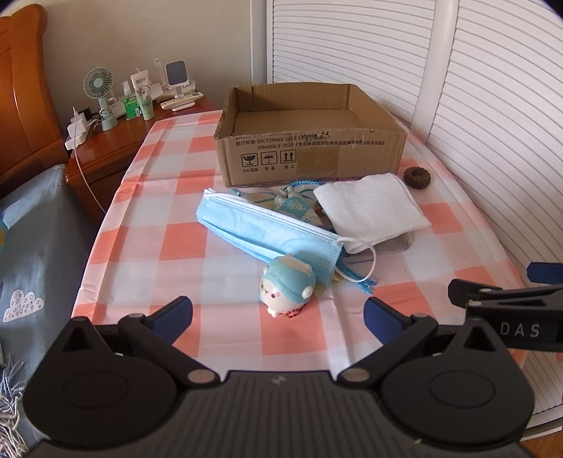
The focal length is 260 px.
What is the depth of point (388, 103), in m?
0.57
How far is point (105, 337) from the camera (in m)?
0.07
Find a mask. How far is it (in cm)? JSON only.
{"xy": [267, 233], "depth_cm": 26.5}
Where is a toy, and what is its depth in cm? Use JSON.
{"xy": [287, 284], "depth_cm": 20.8}
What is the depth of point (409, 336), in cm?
7.3
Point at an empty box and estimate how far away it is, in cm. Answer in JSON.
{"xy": [310, 141], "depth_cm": 30.8}
